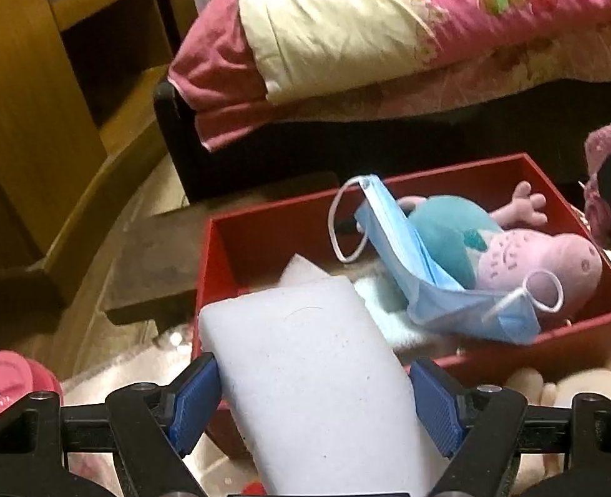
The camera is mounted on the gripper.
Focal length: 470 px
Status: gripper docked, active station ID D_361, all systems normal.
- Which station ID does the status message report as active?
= D_361
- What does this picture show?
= A gripper with blue pads is around a white block in front of a red box holding a pink plush toy and a blue face mask, with a bed behind.
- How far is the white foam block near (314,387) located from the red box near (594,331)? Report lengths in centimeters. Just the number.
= 20
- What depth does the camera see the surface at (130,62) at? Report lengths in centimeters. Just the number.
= 142
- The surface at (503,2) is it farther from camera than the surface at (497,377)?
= yes
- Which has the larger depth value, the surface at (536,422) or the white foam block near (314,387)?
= white foam block near (314,387)
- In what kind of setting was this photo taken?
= It looks like a bedroom, with a bed and wooden furniture around a wooden floor.
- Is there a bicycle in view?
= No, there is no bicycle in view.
